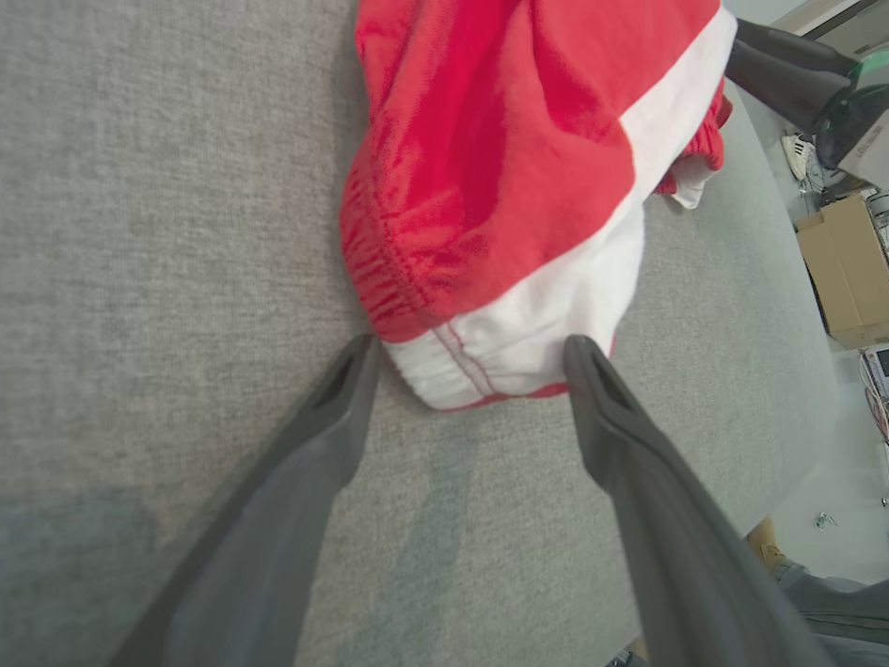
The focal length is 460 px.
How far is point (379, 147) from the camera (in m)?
0.099
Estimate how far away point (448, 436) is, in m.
0.121
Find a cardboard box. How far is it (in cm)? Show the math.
Location: (865, 311)
Opposite edges: (825, 207), (877, 342)
Size in pixels = sqrt((877 - 825)^2 + (342 - 207)^2) = 145 px
Real size ≈ 65.3 cm
Distance = focal length * real size / size in pixels = 460 * 65.3 / 145 = 207.2 cm
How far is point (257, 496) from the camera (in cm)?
6.5
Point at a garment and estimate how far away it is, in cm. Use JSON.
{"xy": [544, 97], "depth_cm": 11.2}
